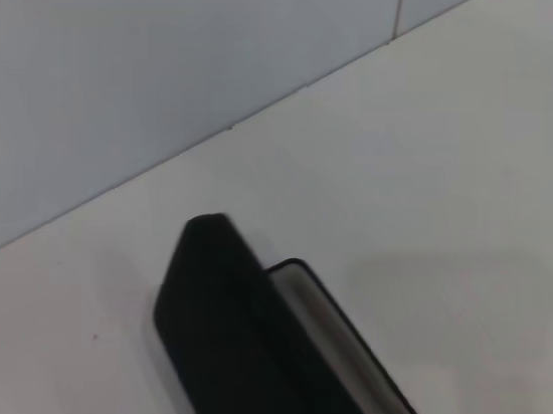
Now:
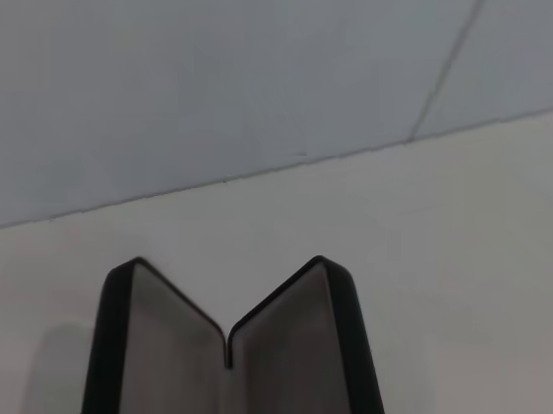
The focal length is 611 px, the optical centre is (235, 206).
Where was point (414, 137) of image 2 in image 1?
[400, 31]
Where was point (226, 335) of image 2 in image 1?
hidden
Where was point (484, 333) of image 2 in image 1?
[516, 232]
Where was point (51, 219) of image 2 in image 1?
[21, 235]
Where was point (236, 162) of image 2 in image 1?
[201, 119]
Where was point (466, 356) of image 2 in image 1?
[498, 264]
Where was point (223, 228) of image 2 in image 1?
[204, 194]
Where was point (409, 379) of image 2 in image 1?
[437, 307]
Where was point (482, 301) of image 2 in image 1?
[508, 197]
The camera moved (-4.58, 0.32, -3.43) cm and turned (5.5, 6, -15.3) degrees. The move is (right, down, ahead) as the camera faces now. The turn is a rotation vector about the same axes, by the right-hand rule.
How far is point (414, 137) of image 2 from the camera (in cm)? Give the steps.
Match in image 1: (400, 31)
Lens distortion: small
Without the rotation = (400, 31) rotated by (-5.5, -6, 15.3) degrees = (362, 135)
Parallax in x = 362 - 414 = -52 px
Pixels from centre = 362 - 235 = 127 px
Depth = (focal length * move right - pixels from centre * move ahead) / parallax = (611 * (-4.58) - 127 * (-3.43)) / (-52) = (-2798.38 - (-435.61)) / (-52) = -2362.77 / (-52) = 45.4 cm
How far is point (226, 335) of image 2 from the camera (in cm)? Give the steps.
Match in image 1: hidden, so can't triangulate
Depth ≈ 31.3 cm
